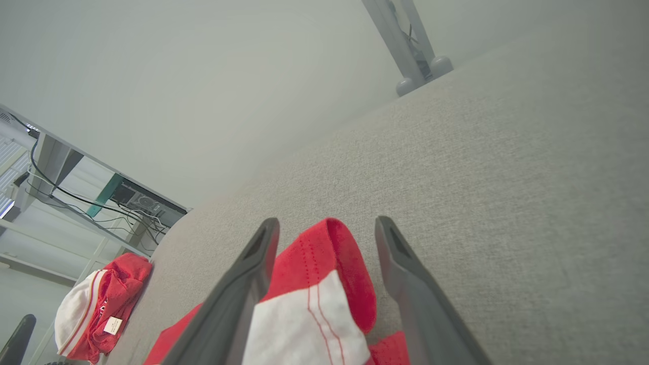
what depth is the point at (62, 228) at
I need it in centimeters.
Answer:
roughly 202.5 cm
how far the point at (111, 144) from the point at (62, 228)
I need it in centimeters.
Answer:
roughly 199.9 cm
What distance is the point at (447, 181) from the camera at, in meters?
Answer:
roughly 0.178 m
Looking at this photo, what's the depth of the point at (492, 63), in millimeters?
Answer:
roughly 225 mm
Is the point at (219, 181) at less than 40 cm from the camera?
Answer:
no
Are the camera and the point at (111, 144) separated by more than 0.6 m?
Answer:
yes
